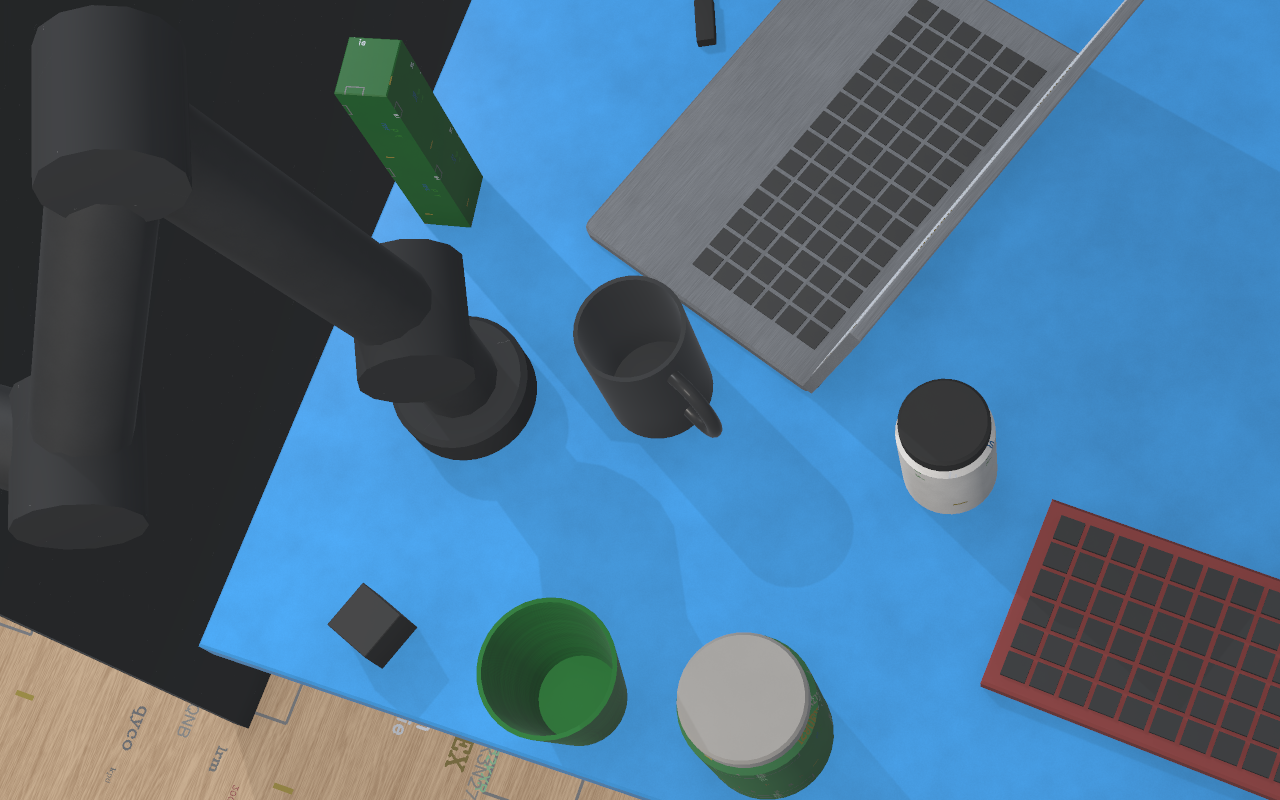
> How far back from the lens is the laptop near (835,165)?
The distance between the lens and the laptop near (835,165) is 1.28 metres.
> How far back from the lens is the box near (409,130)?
The distance between the lens and the box near (409,130) is 1.20 metres.
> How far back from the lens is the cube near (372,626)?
The distance between the lens and the cube near (372,626) is 1.20 metres.
